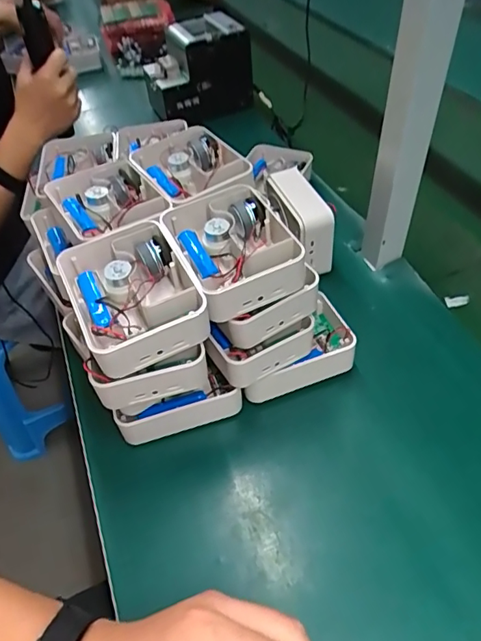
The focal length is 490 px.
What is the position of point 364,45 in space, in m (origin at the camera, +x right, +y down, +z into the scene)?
(0.257, -0.568, 1.021)

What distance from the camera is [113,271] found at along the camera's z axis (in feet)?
1.40

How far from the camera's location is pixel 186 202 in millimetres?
492

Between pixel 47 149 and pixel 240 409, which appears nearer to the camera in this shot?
pixel 240 409

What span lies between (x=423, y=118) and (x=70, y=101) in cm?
52.3

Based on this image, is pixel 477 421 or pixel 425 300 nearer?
pixel 477 421

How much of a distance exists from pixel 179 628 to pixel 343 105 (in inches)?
40.72

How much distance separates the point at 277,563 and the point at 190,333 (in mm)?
209

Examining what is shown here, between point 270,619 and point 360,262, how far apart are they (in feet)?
1.55

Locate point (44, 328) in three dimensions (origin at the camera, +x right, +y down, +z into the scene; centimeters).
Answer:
(-39.9, 1.7, 100.8)

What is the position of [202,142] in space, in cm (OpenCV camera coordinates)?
(-4.4, -20.5, 57.1)

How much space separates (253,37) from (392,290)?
0.60 m

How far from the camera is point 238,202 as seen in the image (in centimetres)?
48.1

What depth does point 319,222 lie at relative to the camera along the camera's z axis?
582mm

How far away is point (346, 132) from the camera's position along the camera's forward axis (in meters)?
1.10

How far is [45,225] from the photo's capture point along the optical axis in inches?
22.70

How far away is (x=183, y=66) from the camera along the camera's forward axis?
0.95 metres

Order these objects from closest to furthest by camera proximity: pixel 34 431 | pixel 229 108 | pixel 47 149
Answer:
pixel 47 149, pixel 229 108, pixel 34 431

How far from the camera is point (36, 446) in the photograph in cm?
126.3

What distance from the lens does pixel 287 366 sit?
1.636 feet

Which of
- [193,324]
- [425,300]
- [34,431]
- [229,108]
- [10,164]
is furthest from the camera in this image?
[34,431]

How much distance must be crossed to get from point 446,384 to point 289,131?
61.5cm

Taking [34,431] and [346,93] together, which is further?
[34,431]
